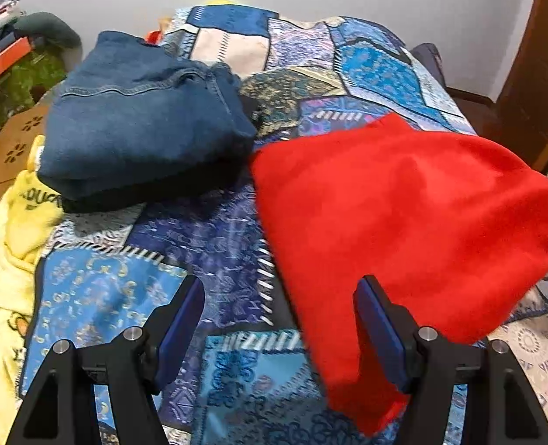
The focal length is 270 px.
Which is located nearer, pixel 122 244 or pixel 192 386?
pixel 192 386

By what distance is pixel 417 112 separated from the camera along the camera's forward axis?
0.397 m

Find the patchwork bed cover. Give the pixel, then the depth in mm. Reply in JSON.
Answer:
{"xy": [210, 245], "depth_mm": 270}

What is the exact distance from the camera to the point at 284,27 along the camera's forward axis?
1.867 feet

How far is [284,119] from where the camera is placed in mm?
346

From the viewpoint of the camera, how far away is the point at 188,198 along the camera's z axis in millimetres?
316

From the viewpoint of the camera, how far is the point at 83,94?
22.5cm

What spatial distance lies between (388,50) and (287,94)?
376mm

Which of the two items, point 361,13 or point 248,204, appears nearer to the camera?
point 248,204

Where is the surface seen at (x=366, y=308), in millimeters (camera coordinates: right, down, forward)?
(37, 34, 99)

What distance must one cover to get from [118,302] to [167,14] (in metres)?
1.450

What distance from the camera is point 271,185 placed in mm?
232

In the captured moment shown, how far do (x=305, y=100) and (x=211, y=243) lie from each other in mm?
236

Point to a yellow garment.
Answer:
(18, 236)

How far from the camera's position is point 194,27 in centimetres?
46.6

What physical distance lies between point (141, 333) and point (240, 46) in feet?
1.944

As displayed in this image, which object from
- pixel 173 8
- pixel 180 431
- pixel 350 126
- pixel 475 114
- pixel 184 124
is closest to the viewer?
pixel 180 431

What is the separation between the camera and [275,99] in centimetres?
36.6

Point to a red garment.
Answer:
(402, 227)

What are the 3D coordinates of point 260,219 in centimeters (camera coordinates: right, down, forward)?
(-1.2, -0.3, 24.1)
